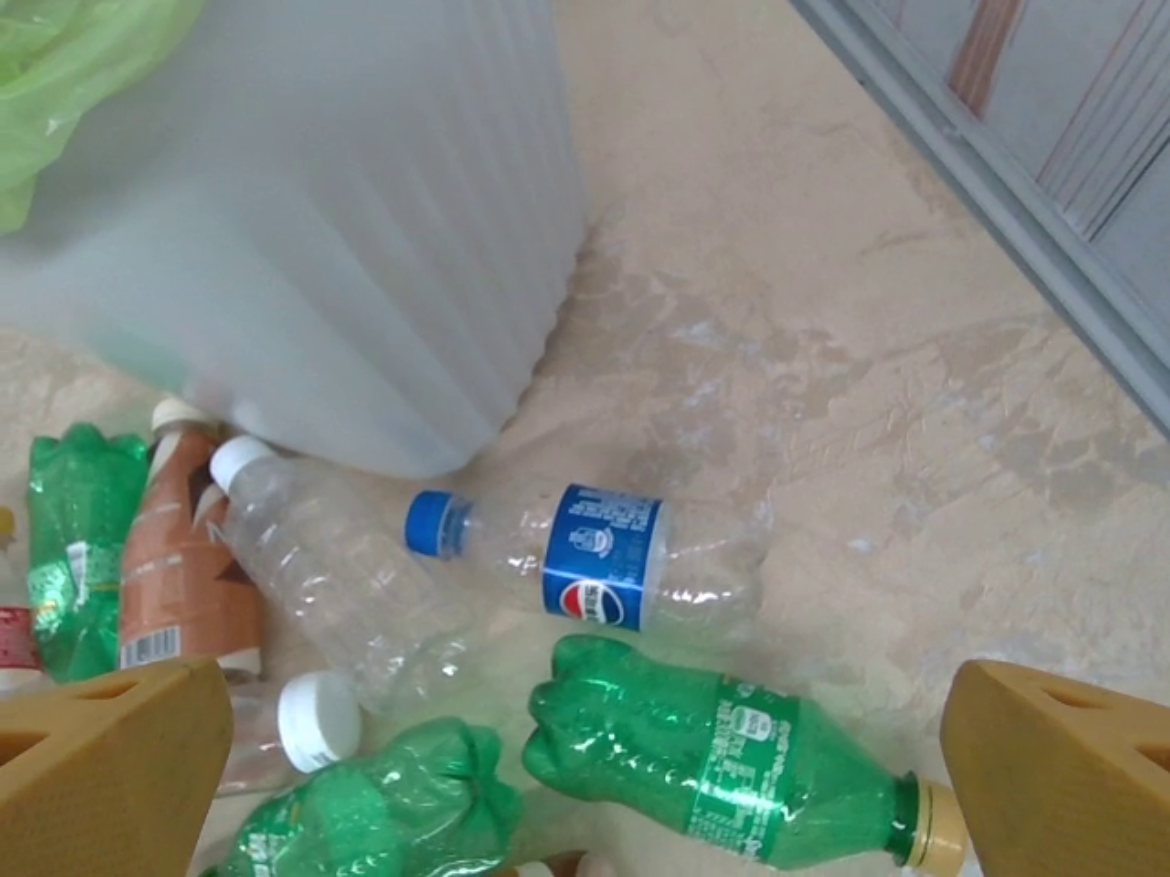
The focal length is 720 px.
The longest visible dimension of the blue-capped Pepsi bottle seen at column 648, row 565 is 155 millimeters.
The physical width of the blue-capped Pepsi bottle seen at column 648, row 565 comes out to 54 millimeters.
Between the blue-capped Pepsi bottle seen at column 648, row 565 and the crinkled green bag seen at column 70, row 53, the more distant from the lens is the blue-capped Pepsi bottle.
The camera sees the green bottle seen at column 744, row 768 at a depth of 250 millimeters.
